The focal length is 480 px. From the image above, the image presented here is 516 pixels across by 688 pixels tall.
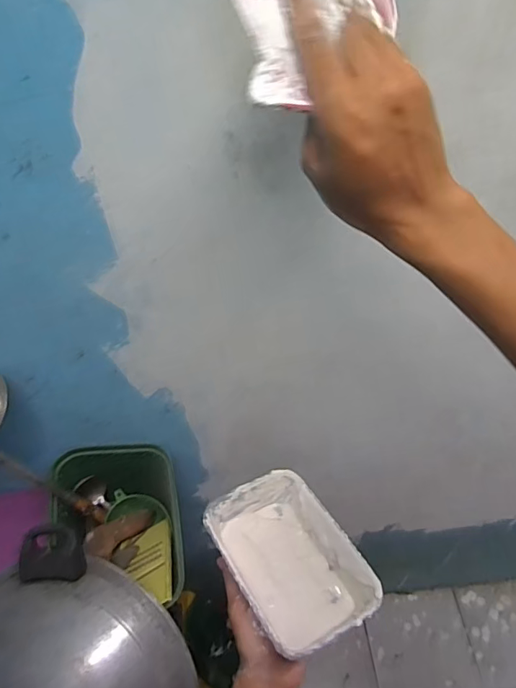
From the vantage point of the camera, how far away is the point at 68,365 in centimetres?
58.1

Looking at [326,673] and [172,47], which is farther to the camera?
[326,673]

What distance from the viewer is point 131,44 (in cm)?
34.2

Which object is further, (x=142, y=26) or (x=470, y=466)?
(x=470, y=466)

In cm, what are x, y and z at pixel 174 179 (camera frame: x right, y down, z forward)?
(-7.3, -14.3, 41.8)

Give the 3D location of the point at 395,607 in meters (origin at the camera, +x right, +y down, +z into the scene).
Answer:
(0.398, 0.764, 1.398)

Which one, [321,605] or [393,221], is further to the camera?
[321,605]

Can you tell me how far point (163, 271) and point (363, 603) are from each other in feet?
1.268

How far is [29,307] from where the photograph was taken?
0.513m

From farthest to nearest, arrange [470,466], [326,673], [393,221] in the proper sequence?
[326,673], [470,466], [393,221]

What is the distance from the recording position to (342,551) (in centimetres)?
50.2

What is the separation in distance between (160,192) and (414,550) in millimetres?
1130

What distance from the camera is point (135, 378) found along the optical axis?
0.605 meters

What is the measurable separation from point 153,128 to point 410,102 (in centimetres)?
22.0

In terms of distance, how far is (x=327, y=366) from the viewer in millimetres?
684

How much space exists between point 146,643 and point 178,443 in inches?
11.12

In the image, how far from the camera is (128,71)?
1.163 ft

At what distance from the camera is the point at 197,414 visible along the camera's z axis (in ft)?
2.235

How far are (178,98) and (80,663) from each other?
0.549 m

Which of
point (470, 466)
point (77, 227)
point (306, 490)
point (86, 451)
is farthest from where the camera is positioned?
point (470, 466)

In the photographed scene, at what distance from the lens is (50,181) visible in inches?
15.82

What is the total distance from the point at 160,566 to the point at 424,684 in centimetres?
108.5

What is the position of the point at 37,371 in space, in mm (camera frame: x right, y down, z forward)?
(-265, 33, 581)
